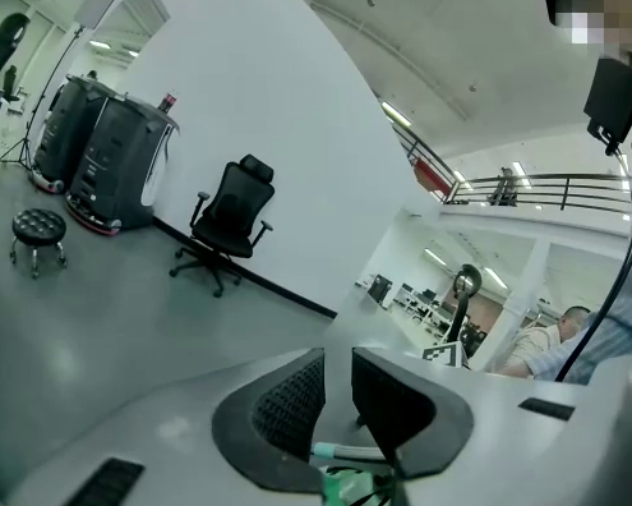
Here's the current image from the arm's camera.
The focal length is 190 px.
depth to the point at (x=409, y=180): 2.12 m
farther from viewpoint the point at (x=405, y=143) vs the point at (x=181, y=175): the point at (x=405, y=143)
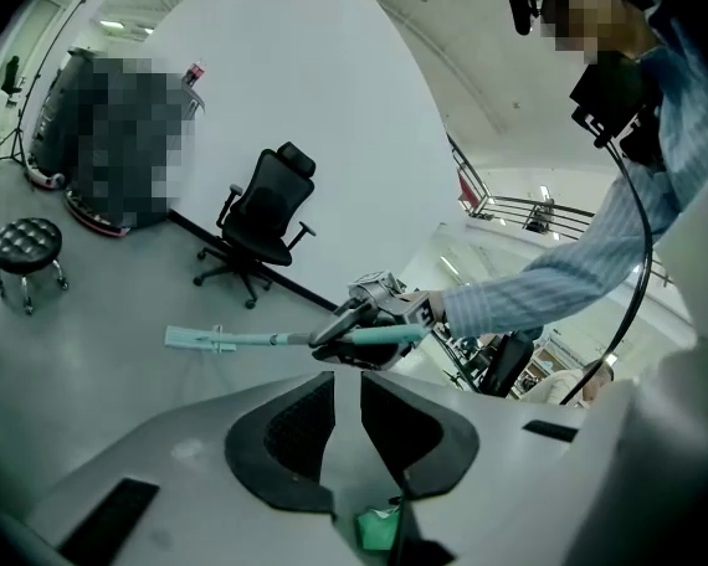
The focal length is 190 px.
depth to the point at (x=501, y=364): 0.95 m
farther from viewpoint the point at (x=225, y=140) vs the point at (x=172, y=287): the point at (x=225, y=140)
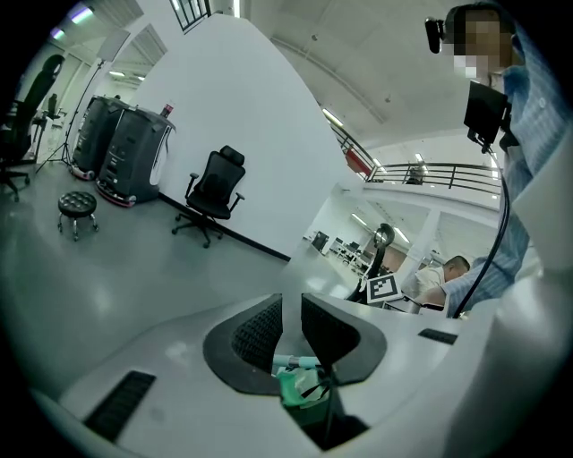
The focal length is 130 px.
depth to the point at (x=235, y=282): 1.23 m
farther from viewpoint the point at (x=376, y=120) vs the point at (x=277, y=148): the point at (x=376, y=120)
